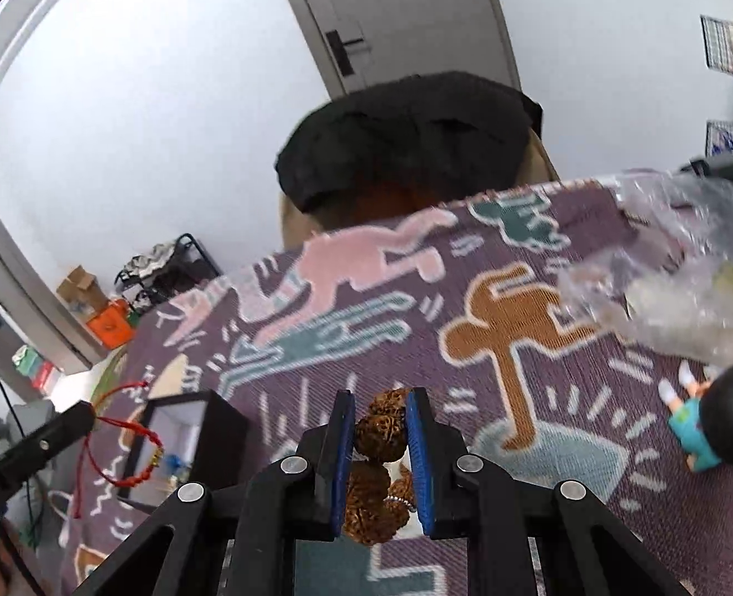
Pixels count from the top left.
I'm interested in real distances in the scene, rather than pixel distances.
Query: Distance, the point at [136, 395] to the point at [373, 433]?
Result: 45.8 cm.
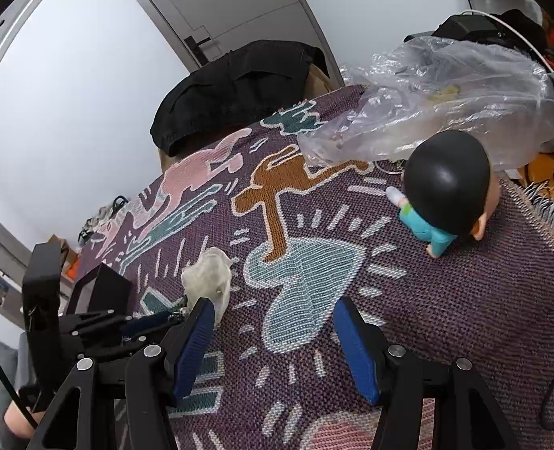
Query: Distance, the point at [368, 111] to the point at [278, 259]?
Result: 15.7 cm.
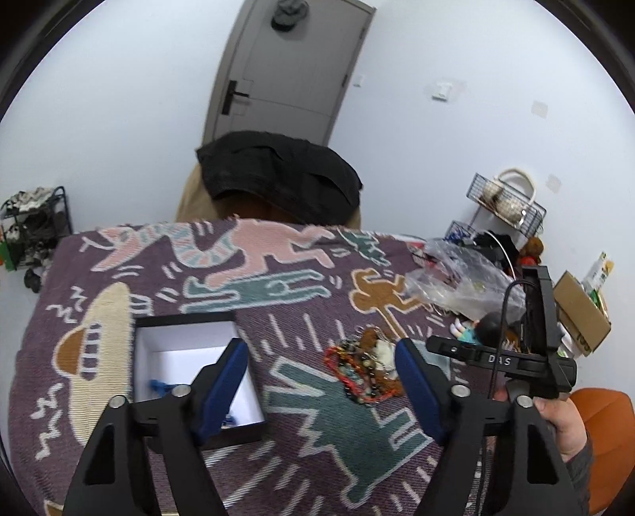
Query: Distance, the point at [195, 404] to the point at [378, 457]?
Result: 21.8 cm.
